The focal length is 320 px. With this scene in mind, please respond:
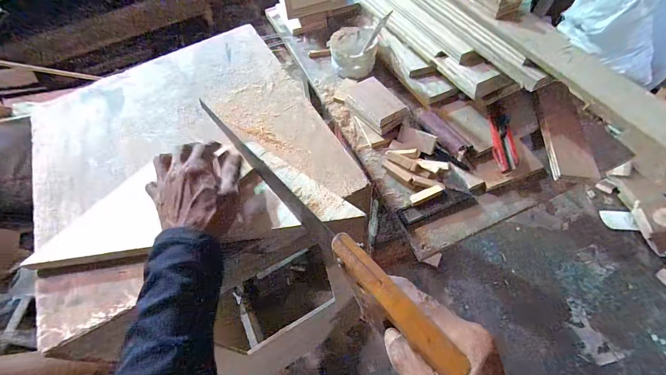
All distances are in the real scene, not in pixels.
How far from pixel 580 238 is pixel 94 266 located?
1.65 metres

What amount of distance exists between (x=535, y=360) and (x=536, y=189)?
99.9 cm

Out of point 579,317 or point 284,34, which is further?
point 579,317

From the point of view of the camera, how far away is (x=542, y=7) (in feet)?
6.13

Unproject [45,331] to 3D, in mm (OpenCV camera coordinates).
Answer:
(-304, 152, 339)

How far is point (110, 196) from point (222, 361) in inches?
35.85

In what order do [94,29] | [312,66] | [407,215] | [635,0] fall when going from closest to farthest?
[407,215] → [312,66] → [635,0] → [94,29]

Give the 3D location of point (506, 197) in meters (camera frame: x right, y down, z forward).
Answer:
(0.258, 0.015, 0.479)

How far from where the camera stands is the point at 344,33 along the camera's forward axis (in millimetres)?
629

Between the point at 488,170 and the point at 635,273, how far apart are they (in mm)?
1277

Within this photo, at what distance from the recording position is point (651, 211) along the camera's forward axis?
1336 mm

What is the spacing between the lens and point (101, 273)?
14.30 inches

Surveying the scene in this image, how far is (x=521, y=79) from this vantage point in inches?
17.11

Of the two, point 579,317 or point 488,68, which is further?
point 579,317

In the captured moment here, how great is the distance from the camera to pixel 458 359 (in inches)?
8.65

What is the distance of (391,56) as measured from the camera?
1.991 feet

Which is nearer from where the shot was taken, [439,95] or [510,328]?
[439,95]

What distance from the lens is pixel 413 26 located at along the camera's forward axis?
0.56m

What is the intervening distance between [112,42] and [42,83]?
21.18 inches

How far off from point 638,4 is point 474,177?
153.8cm

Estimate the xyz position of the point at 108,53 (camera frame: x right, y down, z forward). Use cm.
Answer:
(-157.0, -93.6, 224.0)

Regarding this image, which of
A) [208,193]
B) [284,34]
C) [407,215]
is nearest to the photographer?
[208,193]

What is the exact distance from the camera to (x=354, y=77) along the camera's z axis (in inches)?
23.97
